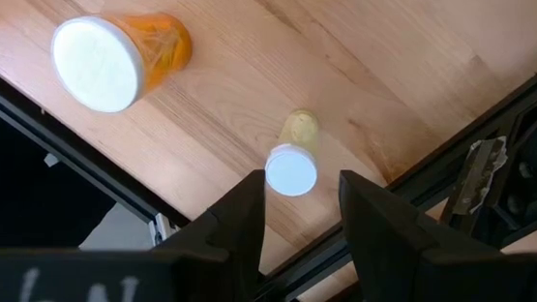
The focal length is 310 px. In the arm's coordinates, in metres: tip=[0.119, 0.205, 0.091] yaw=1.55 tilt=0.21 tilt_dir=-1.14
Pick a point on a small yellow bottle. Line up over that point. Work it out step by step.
Small yellow bottle: pixel (292, 161)
Spot straight below the gripper: (324, 90)
Gap right in the image ≈ -0.010 m
Gap up in the image ≈ -0.015 m
Image right, in the arm's axes = (cos(yaw), sin(yaw)) = (cos(1.55), sin(1.55)) = (0.021, 1.000)
Image up, in the arm's axes = (-sin(yaw), cos(yaw)) = (-1.000, 0.021)
Move = gap right · image right + gap up · image up = -0.010 · (0.021, 1.000) + (-0.015) · (-1.000, 0.021) = (0.015, -0.010) m
Goal = tip + move = (0.119, 0.205) + (0.015, -0.010) = (0.134, 0.195) m
Length of the move = √(0.015² + (-0.010)²) = 0.018 m
Lined up already (within 0.02 m)? 0.018 < 0.02, so yes
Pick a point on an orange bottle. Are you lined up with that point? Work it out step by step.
Orange bottle: pixel (113, 56)
Spot straight below the gripper: (324, 90)
Gap right in the image ≈ -0.090 m
Gap up in the image ≈ 0.033 m
Image right, in the arm's axes = (cos(yaw), sin(yaw)) = (cos(1.55), sin(1.55)) = (0.021, 1.000)
Image up, in the arm's axes = (-sin(yaw), cos(yaw)) = (-1.000, 0.021)
Move = gap right · image right + gap up · image up = -0.090 · (0.021, 1.000) + 0.033 · (-1.000, 0.021) = (-0.035, -0.089) m
Goal = tip + move = (0.119, 0.205) + (-0.035, -0.089) = (0.084, 0.116) m
Length of the move = √((-0.035)² + (-0.089)²) = 0.096 m
Lined up (within 0.02 m)? 0.096 ≥ 0.02, so no
